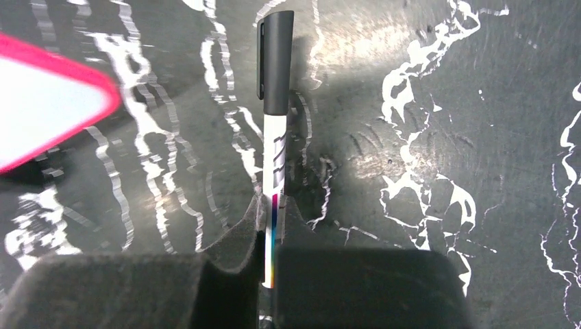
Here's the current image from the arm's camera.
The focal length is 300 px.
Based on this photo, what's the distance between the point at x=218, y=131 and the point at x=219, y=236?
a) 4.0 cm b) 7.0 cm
b)
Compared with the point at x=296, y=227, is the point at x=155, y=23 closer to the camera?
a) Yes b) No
b)
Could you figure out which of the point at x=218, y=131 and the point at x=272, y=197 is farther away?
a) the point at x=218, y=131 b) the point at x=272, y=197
a)
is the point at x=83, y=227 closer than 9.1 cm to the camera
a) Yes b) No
b)
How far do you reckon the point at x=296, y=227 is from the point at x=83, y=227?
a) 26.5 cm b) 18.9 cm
b)
